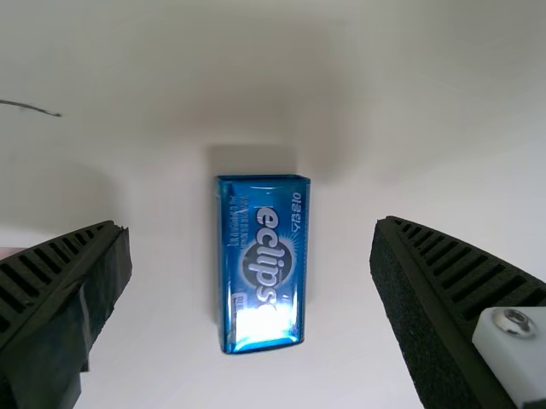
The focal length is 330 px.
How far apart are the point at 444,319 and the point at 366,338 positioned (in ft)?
0.388

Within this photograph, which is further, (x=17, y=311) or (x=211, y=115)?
(x=211, y=115)

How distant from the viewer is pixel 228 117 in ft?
0.446

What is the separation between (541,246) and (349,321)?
0.422 feet

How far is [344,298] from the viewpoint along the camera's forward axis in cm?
16.9

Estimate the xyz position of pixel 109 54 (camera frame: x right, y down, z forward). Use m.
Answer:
(-0.060, -0.053, 0.120)

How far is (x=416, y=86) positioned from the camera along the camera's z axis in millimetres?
154

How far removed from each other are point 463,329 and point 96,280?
9.1 cm

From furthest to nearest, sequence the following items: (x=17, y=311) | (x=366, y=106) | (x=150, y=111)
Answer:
(x=366, y=106) > (x=150, y=111) > (x=17, y=311)

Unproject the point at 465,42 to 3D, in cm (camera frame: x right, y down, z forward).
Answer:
(9.1, -7.4, 15.5)

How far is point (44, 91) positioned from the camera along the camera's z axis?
11.8 cm

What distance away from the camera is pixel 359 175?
15.7 centimetres

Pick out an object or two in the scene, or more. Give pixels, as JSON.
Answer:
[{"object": "thin dark strand", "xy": [30, 106]}]

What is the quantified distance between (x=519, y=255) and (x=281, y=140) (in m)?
0.162

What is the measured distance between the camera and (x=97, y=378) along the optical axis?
14.6cm

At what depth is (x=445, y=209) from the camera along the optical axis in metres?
0.173

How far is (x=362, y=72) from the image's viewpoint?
0.479 feet

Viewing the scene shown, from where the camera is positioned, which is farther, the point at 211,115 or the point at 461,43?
the point at 461,43
